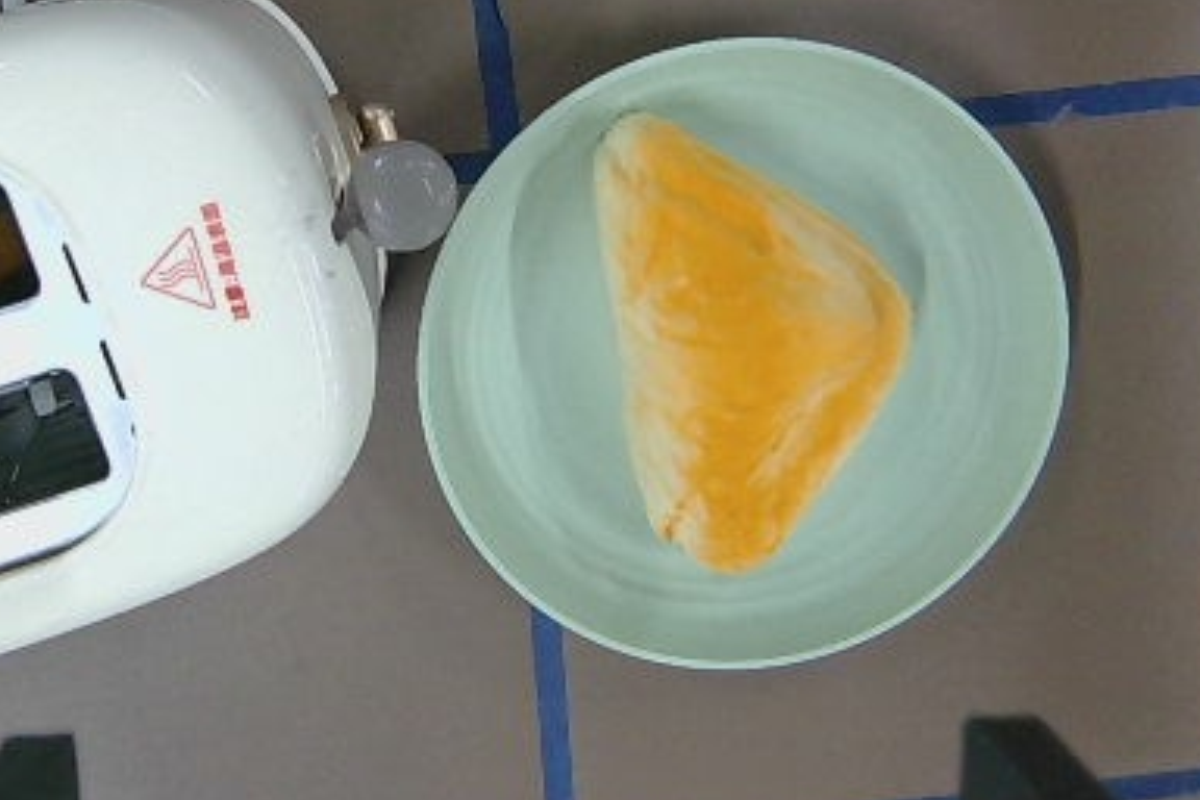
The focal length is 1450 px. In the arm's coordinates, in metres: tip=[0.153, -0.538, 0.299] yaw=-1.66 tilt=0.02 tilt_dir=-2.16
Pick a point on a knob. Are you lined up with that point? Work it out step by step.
Knob: pixel (404, 189)
Going straight down, the gripper lands at: (428, 315)
Error right in the picture: about -0.008 m
Error up in the picture: about 0.048 m
Picture right, in the arm's axes = (cos(yaw), sin(yaw)) = (cos(-1.66), sin(-1.66)) = (-0.089, -0.996)
Picture up, in the arm's axes = (-sin(yaw), cos(yaw)) = (0.996, -0.089)
Move = error right * picture right + error up * picture up = -0.008 * (-0.089, -0.996) + 0.048 * (0.996, -0.089) = (0.049, 0.004) m
Target = tip + move = (0.153, -0.538) + (0.049, 0.004) = (0.202, -0.534) m
Distance to move = sqrt(0.049^2 + 0.004^2) = 0.049 m
Lined up (within 0.02 m)? 0.049 >= 0.02, so no
